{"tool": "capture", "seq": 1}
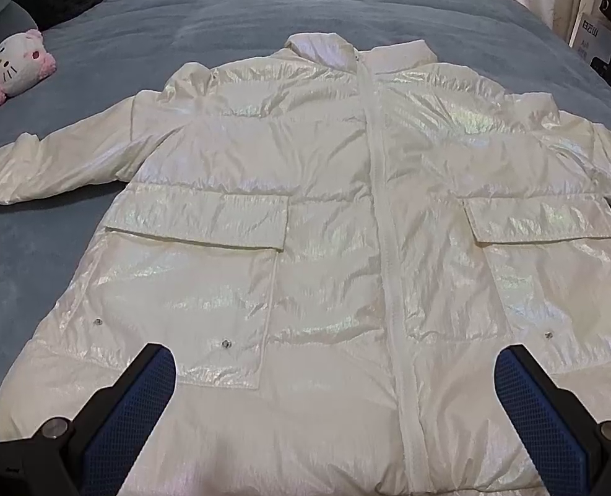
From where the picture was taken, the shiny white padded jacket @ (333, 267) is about 11.4 in away.
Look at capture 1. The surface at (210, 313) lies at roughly 10.4 in from the camera.
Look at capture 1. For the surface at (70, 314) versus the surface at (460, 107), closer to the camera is the surface at (70, 314).
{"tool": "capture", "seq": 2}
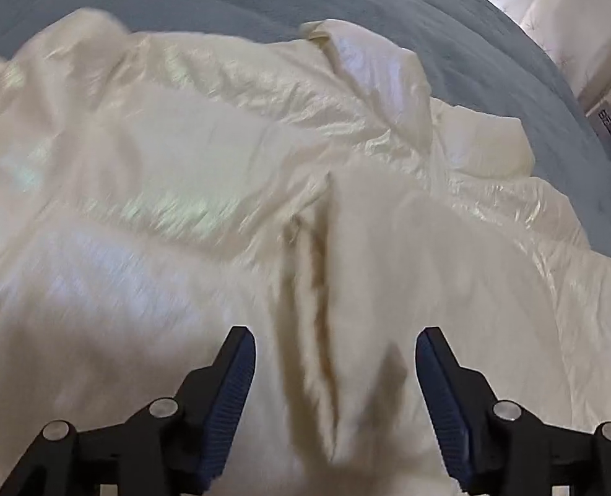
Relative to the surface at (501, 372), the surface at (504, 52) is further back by 15.4 in.
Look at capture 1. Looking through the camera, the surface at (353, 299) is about 10.7 in away.
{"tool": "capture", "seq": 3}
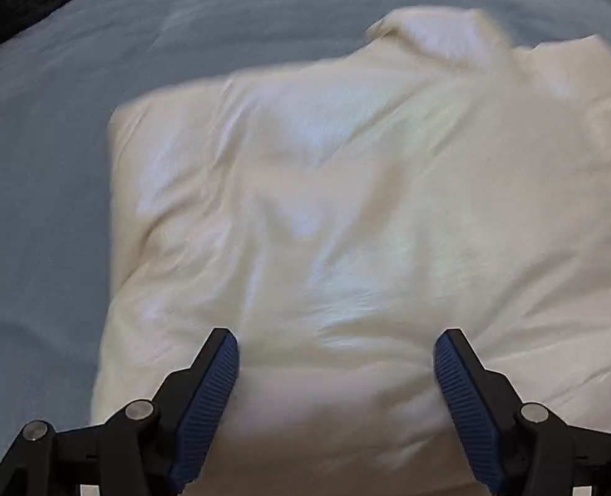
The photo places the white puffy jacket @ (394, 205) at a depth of 4.8 in.
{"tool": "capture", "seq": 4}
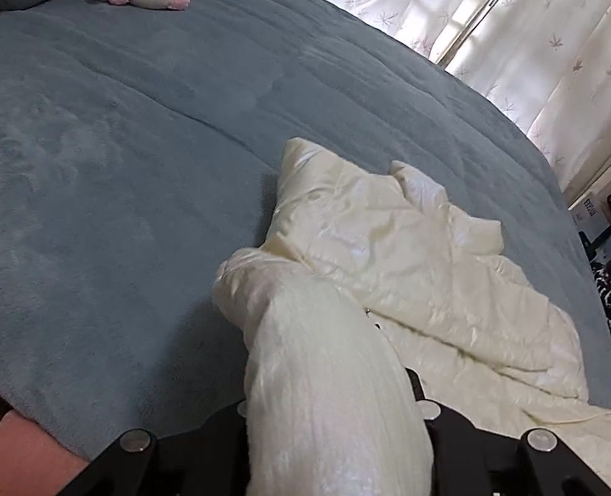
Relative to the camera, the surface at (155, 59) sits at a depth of 19.6 in.
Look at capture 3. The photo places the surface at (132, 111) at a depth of 6.2 in.
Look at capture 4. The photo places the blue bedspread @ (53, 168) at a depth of 12.7 in.
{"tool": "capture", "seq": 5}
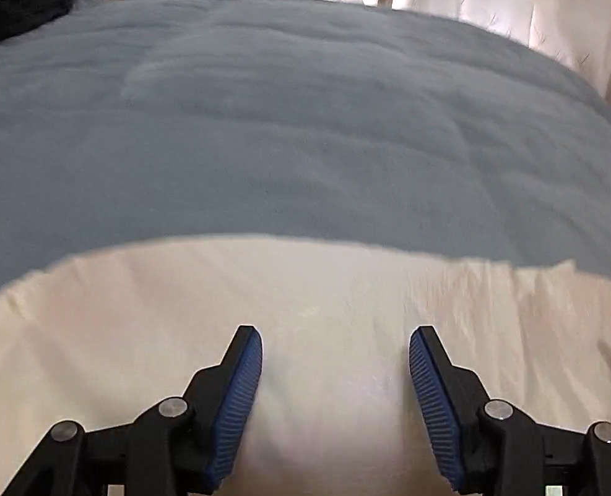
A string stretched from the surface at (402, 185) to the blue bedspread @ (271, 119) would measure 5.7 in.
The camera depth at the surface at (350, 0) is 33.9 in.
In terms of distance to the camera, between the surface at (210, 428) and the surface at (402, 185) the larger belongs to the surface at (402, 185).
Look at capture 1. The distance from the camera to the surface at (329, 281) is 11.1 in.
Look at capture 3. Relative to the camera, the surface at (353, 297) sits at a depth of 4.3 in.
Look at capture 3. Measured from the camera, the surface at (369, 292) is 4.3 in away.
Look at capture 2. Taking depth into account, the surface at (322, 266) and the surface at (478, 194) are 5.3 in apart.
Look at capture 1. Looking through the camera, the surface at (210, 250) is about 11.7 in away.
